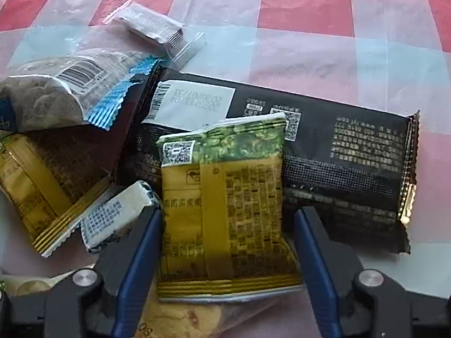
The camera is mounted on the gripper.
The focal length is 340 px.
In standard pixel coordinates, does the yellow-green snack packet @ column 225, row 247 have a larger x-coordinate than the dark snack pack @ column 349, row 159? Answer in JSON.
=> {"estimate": "no"}
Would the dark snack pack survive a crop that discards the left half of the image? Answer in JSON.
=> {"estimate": "yes"}
